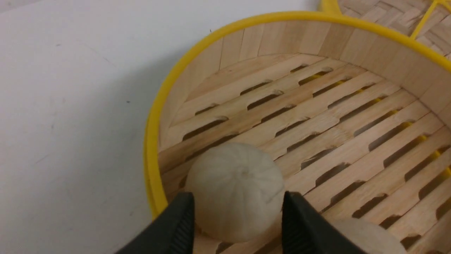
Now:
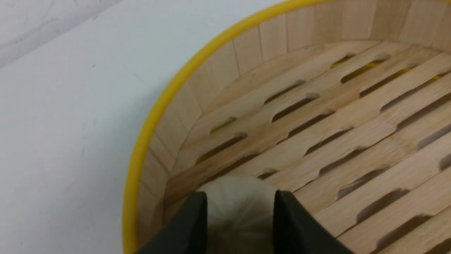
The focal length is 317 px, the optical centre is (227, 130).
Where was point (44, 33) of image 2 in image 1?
out of view
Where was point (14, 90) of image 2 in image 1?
out of view
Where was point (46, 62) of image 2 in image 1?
out of view
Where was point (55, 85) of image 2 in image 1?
out of view
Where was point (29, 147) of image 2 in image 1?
out of view
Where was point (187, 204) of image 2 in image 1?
on the gripper
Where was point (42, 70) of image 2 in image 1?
out of view
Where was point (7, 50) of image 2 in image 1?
out of view
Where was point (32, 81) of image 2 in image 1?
out of view
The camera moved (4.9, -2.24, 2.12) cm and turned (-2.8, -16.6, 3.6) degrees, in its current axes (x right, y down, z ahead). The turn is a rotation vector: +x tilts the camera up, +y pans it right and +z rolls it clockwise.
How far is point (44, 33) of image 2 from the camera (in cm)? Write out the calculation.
Match in image 1: out of view, so can't triangulate
Estimated depth ≈ 30.4 cm
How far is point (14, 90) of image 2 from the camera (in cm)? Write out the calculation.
Match in image 1: out of view, so can't triangulate
Estimated depth ≈ 30.8 cm
